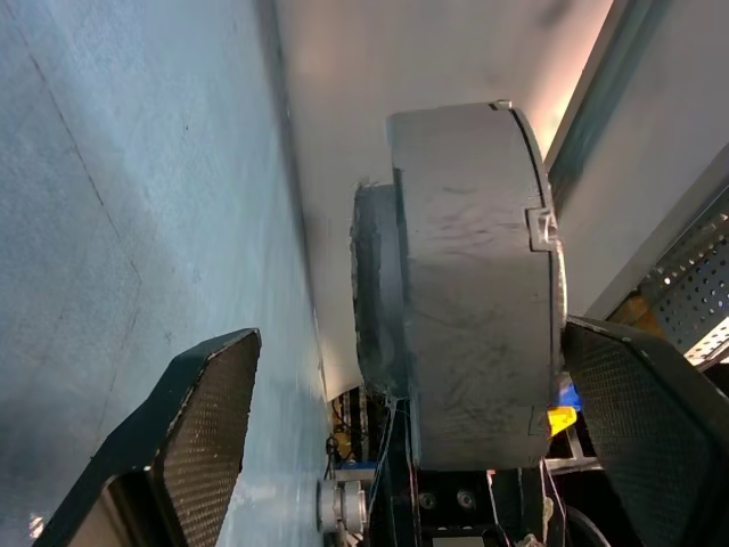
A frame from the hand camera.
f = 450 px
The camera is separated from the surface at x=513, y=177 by 9.4 centimeters.
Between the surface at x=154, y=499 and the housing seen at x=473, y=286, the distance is 6.2 centimeters.
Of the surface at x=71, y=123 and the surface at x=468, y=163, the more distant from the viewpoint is the surface at x=71, y=123.
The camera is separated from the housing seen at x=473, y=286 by 8.4 centimeters.
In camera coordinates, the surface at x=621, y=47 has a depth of 47.5 centimeters.
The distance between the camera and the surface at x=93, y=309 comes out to 13.1 centimeters.
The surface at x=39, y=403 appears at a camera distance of 10.6 centimeters.
